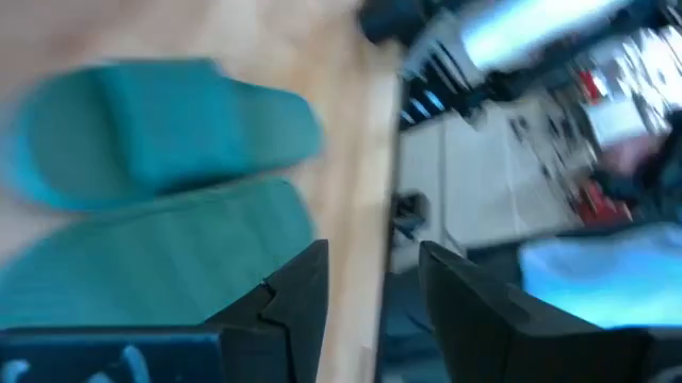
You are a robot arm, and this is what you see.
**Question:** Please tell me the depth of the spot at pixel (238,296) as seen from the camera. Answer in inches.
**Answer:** The spot at pixel (238,296) lies at roughly 8.5 inches from the camera.

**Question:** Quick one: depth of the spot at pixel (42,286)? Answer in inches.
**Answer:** The camera's distance to the spot at pixel (42,286) comes out to 5.9 inches.

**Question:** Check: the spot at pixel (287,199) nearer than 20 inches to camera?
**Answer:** Yes.

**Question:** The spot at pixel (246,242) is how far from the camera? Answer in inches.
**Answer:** In camera coordinates, the spot at pixel (246,242) has a depth of 9.4 inches.

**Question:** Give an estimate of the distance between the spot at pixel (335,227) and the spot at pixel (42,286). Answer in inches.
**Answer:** The segment joining the spot at pixel (335,227) and the spot at pixel (42,286) has a length of 10.7 inches.

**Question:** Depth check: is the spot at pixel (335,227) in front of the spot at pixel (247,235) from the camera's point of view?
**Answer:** No.

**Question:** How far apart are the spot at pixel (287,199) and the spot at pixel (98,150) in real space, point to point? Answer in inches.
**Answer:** A string stretched from the spot at pixel (287,199) to the spot at pixel (98,150) would measure 5.4 inches.

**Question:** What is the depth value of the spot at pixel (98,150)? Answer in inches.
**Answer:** The spot at pixel (98,150) is at a depth of 8.3 inches.

